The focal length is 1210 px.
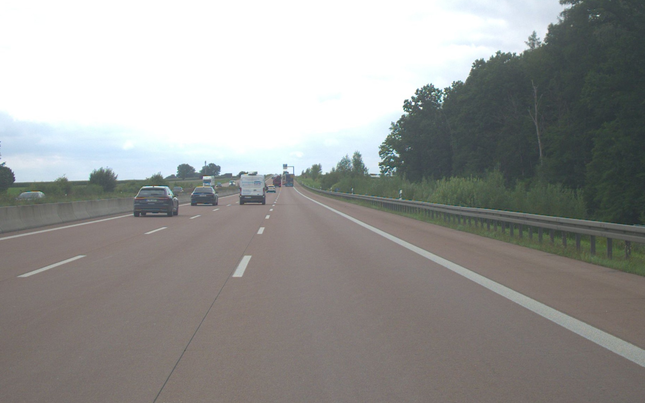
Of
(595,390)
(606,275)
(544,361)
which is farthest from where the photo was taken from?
(606,275)

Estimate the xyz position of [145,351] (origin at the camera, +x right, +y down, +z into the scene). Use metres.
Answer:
(-1.62, 1.36, 11.03)

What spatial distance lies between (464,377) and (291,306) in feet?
18.6

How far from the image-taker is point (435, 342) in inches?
461

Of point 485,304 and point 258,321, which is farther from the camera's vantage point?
point 485,304

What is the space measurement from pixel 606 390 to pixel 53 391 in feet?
13.4

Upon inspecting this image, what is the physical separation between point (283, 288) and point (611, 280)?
17.9ft

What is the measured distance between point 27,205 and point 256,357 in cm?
3200

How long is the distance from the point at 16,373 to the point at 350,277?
34.1 feet

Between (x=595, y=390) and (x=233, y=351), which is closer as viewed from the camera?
(x=595, y=390)

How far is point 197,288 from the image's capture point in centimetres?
1767

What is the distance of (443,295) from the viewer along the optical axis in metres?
16.8

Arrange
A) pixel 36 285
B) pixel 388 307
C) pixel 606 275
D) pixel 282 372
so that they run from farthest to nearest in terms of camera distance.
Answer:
pixel 606 275
pixel 36 285
pixel 388 307
pixel 282 372

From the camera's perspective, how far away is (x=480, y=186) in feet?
241

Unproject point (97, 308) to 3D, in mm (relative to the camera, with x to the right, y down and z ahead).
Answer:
(-2768, 1302, 14843)

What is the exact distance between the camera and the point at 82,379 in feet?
31.0

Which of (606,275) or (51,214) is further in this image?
(51,214)

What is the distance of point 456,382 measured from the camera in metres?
9.42

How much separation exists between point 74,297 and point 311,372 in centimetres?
707

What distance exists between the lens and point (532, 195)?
7073 centimetres

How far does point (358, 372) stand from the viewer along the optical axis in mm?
9906

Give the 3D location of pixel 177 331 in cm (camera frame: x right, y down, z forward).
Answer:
(-150, 134, 1253)

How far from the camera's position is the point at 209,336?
12.2 m
